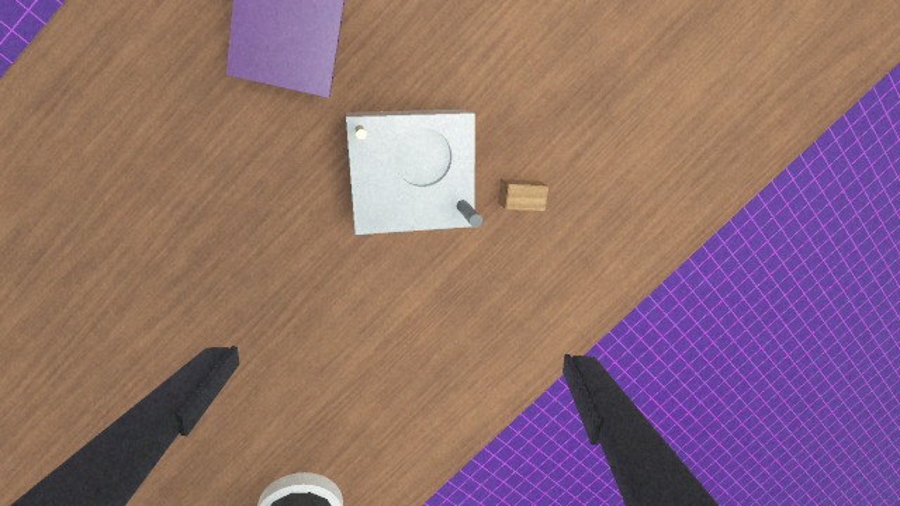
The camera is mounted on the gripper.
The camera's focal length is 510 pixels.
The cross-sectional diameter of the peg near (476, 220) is 1.0 cm.
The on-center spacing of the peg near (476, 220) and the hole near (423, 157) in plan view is 5.3 cm.
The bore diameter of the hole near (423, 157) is 4.8 cm.
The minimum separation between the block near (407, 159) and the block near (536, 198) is 3.4 cm.
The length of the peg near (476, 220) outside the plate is 4.7 cm.
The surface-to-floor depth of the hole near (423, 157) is 0.9 cm.
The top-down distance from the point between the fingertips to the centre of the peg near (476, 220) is 9.0 cm.
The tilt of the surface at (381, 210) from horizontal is 0°.
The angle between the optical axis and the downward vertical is 23°.
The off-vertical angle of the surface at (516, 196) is 89°.
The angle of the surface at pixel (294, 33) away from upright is 90°.
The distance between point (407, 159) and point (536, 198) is 12.6 cm.
